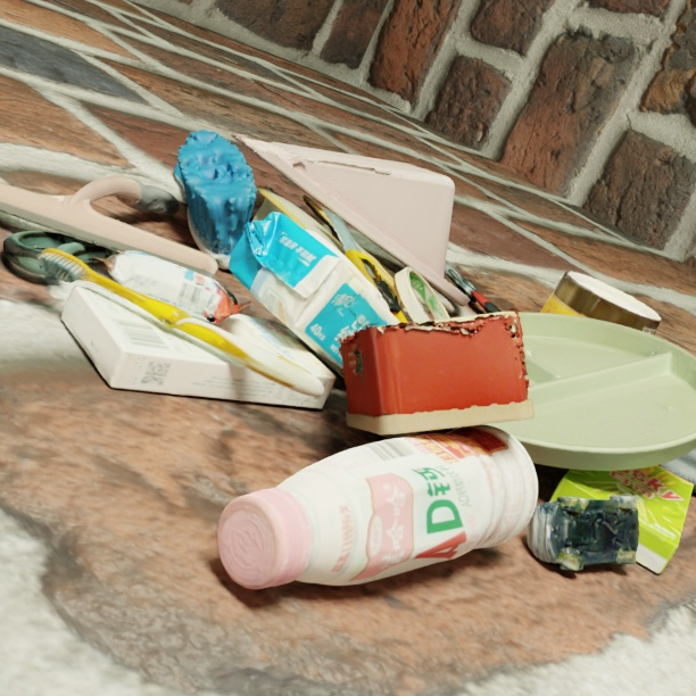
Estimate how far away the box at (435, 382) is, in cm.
61.4
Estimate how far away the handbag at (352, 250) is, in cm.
98.7
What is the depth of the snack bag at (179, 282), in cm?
65.8
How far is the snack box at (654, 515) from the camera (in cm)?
75.2
